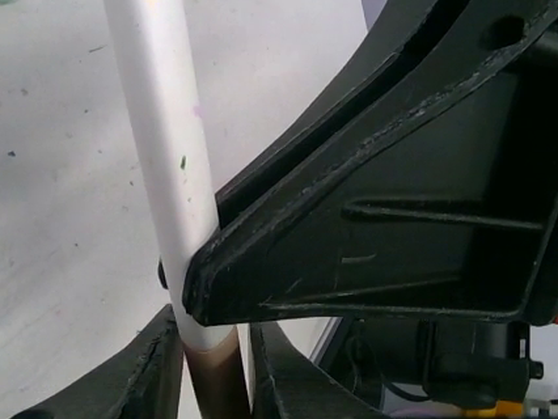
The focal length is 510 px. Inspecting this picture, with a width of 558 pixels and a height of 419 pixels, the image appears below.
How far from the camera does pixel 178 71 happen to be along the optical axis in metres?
0.085

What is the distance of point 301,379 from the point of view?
0.297ft

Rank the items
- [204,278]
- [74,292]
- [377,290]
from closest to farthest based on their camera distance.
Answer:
[204,278]
[377,290]
[74,292]

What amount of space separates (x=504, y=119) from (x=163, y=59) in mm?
75

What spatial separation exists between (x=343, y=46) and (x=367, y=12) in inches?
4.10

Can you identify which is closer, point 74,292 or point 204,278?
point 204,278

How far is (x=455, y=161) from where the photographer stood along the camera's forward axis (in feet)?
0.367

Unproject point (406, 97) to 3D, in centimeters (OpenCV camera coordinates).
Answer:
(2.5, -2.2, 10.2)

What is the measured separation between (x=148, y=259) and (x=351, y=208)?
0.182 meters

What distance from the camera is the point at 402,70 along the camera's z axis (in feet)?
0.371

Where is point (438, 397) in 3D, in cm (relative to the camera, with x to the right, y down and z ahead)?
(12.5, 14.8, 40.3)

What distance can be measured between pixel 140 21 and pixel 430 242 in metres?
0.076

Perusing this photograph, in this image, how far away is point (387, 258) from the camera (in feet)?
0.367

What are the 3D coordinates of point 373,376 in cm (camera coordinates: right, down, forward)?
(8.2, 14.5, 44.3)

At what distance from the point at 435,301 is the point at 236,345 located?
46 millimetres

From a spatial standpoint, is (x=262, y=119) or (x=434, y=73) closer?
(x=434, y=73)

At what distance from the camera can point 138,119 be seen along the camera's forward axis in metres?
0.085

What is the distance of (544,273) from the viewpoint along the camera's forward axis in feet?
0.393

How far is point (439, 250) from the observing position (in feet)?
0.387

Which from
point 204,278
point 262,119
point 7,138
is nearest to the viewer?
point 204,278

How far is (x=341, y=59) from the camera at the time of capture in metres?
0.509

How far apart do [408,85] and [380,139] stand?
0.015 metres

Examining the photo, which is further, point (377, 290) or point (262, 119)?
point (262, 119)
